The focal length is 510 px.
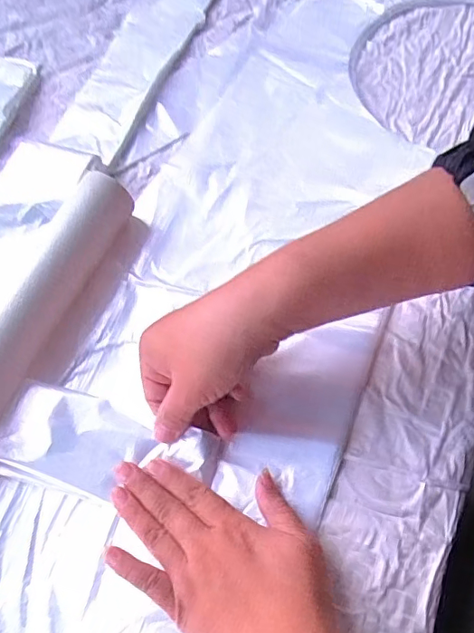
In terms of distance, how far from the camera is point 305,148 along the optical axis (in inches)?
17.07

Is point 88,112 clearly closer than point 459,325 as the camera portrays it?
No

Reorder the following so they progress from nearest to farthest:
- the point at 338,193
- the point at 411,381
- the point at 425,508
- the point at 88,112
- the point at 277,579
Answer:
the point at 277,579, the point at 425,508, the point at 411,381, the point at 338,193, the point at 88,112

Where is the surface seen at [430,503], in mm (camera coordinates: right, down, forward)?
(121, 117, 294)

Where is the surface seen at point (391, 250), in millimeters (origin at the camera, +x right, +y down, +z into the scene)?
(80, -32, 265)

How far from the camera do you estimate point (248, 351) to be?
27.7 centimetres

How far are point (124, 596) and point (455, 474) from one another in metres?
0.216

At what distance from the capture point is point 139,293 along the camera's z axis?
38.3 cm

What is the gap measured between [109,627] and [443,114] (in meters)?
0.455

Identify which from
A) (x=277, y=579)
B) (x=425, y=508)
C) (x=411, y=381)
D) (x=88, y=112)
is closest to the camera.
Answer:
(x=277, y=579)

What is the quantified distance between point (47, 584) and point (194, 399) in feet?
0.464

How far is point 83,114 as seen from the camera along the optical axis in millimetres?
473

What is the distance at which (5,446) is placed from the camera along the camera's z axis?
0.321 meters

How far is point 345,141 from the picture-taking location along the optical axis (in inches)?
17.26

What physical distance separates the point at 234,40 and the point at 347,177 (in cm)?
18.3

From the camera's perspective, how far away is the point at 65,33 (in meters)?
0.536

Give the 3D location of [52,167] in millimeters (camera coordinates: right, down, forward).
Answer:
(-140, -109, 434)

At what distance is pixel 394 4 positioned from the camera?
50.3 cm

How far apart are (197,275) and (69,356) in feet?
0.350

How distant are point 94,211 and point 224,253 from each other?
0.095 metres

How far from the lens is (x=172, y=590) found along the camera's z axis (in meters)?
0.262

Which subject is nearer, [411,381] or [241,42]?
[411,381]

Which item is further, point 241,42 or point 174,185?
point 241,42
